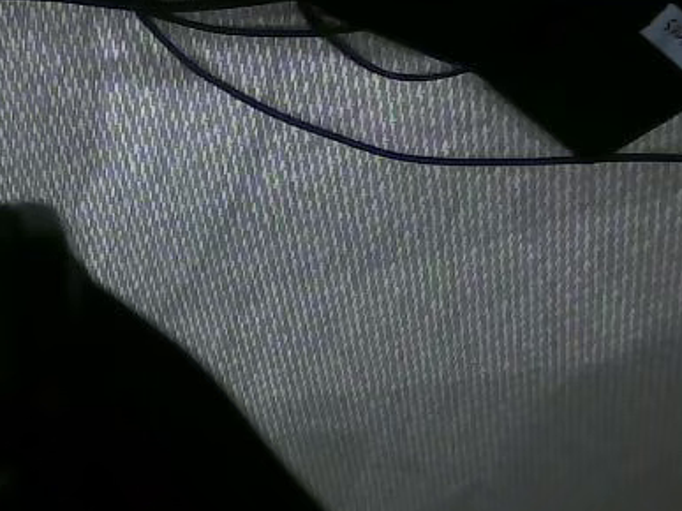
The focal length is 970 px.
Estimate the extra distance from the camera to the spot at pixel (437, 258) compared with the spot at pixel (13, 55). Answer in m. The spot at pixel (437, 258) is 0.170 m farther back.
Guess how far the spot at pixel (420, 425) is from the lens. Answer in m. 0.926 m or so.
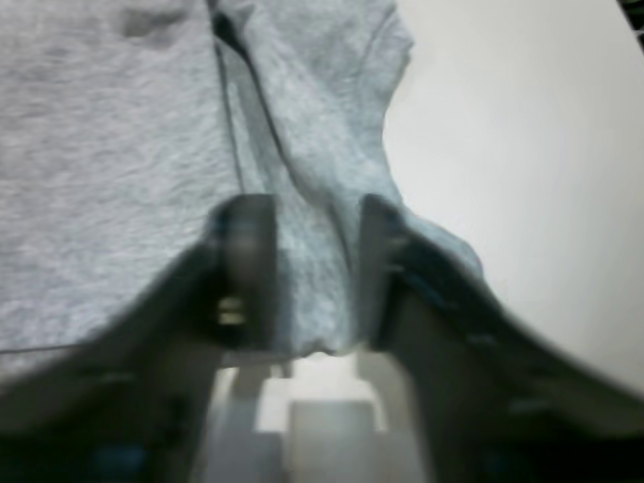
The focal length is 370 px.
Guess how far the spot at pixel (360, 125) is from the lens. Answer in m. 0.180 m or so.
